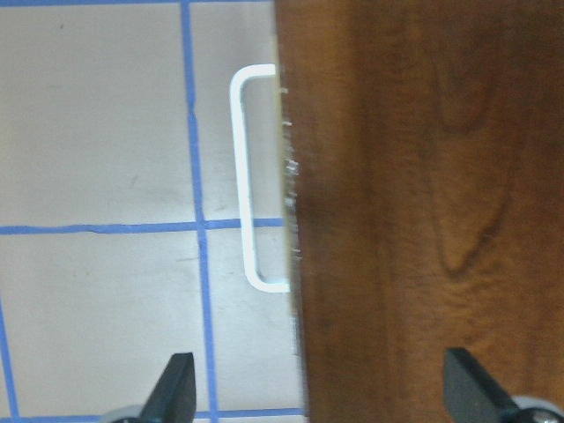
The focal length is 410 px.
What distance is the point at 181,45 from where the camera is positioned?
0.431 metres

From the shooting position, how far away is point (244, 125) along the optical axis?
0.447 metres

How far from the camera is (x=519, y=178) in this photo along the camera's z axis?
0.253m

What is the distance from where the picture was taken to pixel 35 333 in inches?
18.85

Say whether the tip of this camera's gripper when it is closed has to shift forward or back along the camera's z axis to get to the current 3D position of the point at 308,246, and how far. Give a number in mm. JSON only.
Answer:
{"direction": "forward", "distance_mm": 91}

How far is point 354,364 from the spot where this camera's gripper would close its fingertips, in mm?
119

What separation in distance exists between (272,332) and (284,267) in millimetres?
82

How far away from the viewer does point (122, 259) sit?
1.533ft

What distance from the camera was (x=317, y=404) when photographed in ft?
0.886

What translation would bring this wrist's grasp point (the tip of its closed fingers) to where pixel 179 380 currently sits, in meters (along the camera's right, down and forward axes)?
(-0.045, -0.006, -0.035)

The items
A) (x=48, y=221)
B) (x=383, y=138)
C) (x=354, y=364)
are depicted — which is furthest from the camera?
(x=48, y=221)

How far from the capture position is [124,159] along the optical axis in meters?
0.449

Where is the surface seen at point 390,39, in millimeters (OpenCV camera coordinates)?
(61, -100, 235)

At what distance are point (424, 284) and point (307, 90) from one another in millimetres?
141

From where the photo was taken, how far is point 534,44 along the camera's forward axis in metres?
0.240

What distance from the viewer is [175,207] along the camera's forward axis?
0.460 m

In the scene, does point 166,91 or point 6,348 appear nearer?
point 166,91

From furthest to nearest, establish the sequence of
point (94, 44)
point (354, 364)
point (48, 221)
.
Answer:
point (48, 221)
point (94, 44)
point (354, 364)

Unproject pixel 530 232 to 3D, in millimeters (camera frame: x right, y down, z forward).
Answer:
(157, 12, 259)

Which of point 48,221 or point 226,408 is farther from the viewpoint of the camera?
point 226,408

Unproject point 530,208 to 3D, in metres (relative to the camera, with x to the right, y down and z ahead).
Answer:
(0.155, -0.003, 0.257)

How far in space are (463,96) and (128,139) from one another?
34.2 centimetres

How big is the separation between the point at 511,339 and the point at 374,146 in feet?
0.524

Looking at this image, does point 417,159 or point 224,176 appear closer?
point 417,159

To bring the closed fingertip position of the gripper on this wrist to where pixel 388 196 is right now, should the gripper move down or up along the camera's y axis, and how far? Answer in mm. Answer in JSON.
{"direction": "up", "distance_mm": 67}

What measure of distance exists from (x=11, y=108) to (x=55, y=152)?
0.064 m

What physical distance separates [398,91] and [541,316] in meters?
0.176
